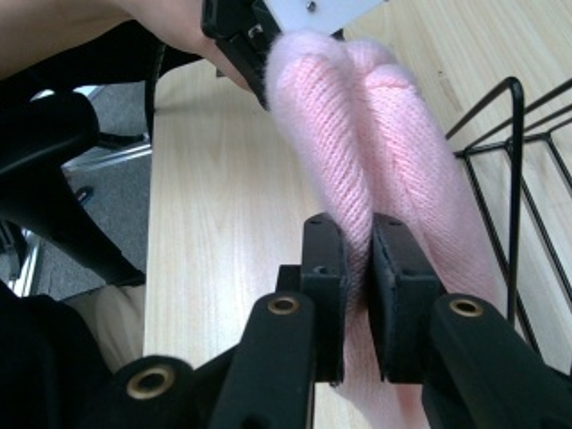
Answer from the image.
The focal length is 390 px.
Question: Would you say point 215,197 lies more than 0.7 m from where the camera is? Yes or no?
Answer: no

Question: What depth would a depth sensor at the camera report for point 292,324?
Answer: 0.064 m

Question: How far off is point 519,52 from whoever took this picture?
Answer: 0.323 m

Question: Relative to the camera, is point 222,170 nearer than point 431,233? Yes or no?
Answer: no

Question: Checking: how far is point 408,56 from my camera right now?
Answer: 0.353 m

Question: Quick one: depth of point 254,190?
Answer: 0.338 m

